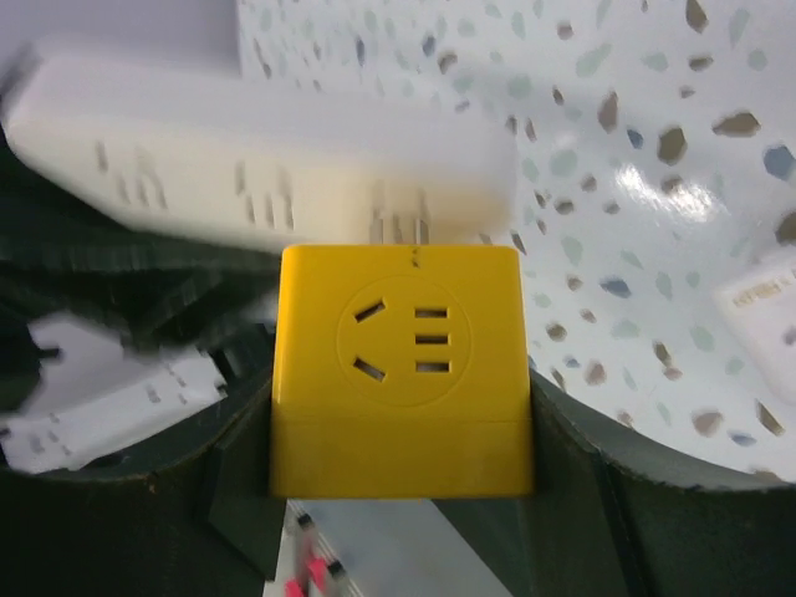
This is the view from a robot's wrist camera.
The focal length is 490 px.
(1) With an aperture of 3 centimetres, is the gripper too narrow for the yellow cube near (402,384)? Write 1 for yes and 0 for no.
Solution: 1
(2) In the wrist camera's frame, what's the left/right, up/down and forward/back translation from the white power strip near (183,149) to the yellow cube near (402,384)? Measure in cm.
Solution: 6 centimetres to the right, then 6 centimetres down, then 3 centimetres back.
